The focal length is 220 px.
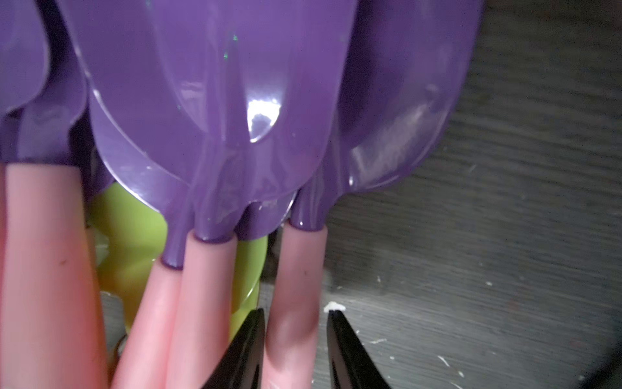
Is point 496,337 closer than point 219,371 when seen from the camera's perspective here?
No

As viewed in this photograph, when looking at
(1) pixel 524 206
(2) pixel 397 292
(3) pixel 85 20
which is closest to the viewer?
(3) pixel 85 20

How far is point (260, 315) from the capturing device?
0.290 feet

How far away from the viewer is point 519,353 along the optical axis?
104 millimetres

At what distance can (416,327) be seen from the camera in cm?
10.7

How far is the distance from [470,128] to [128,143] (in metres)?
0.113

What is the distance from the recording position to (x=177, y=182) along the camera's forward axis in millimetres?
78

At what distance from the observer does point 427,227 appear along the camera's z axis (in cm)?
8.7

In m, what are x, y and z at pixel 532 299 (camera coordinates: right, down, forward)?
(0.099, 0.041, 0.092)

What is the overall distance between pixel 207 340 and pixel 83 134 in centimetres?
7.8

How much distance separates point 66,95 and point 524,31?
133 mm

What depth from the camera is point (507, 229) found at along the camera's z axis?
0.271 feet

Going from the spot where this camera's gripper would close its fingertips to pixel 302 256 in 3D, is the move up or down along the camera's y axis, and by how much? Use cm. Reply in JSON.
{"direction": "up", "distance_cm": 3.0}

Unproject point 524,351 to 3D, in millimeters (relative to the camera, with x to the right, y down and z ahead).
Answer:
(107, 69, 104)

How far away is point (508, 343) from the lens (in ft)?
0.339

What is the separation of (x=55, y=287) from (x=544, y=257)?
177 mm

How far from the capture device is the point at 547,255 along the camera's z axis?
8.4 centimetres

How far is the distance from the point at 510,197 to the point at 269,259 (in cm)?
9.8

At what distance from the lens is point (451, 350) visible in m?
0.110

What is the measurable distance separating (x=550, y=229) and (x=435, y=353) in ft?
0.247

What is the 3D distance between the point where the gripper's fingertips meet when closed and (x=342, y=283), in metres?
0.024

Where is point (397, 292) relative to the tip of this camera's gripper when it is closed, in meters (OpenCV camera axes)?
(0.044, -0.009, 0.006)

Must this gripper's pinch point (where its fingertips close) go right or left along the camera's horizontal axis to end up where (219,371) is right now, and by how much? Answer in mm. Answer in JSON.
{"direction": "left", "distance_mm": 24}

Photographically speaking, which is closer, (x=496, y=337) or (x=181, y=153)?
(x=181, y=153)

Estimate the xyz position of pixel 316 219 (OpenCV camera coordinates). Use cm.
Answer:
(0.6, 0.8, 7.9)

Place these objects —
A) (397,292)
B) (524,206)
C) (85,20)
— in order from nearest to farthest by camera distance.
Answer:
(85,20), (524,206), (397,292)

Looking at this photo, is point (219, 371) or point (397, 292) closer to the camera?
point (219, 371)
